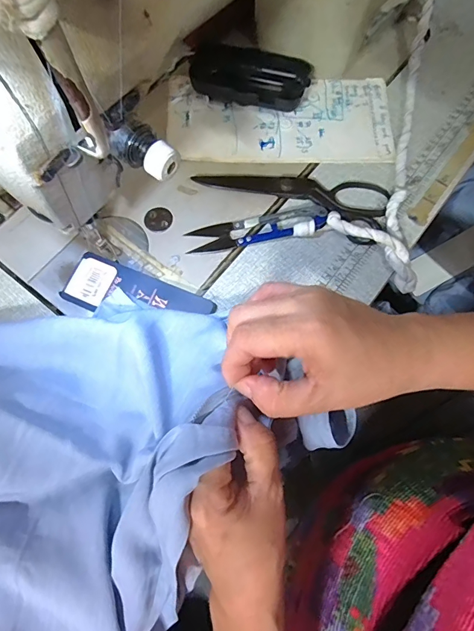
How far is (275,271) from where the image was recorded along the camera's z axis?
1.099ft

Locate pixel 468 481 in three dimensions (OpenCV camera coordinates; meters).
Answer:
(0.172, 0.124, 0.296)

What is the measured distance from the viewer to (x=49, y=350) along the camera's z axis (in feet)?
0.952

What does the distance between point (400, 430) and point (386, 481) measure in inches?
9.22

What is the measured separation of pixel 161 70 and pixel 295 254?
23.4cm

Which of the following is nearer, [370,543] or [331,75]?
[370,543]

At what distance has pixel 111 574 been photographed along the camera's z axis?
24.8cm

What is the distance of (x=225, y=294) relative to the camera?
12.95 inches

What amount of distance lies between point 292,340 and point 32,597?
228 millimetres

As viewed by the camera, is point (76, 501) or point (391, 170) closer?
point (76, 501)

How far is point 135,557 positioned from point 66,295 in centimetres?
20.1

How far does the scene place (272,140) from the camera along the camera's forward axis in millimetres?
378

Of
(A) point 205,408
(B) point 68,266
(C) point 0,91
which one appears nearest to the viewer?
(C) point 0,91

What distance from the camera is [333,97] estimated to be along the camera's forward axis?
15.57 inches

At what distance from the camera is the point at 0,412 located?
0.841 ft

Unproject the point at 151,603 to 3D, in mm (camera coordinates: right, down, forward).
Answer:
(-54, 184, 254)

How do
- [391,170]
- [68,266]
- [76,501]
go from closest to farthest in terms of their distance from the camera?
1. [76,501]
2. [68,266]
3. [391,170]

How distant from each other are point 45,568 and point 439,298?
52.1 centimetres

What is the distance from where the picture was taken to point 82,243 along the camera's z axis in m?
0.338

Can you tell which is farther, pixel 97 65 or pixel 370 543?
pixel 370 543

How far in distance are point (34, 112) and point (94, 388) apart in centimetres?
18.6

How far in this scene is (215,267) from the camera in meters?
0.337

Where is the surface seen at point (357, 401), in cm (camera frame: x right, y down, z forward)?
(6.8, 4.8, 22.4)
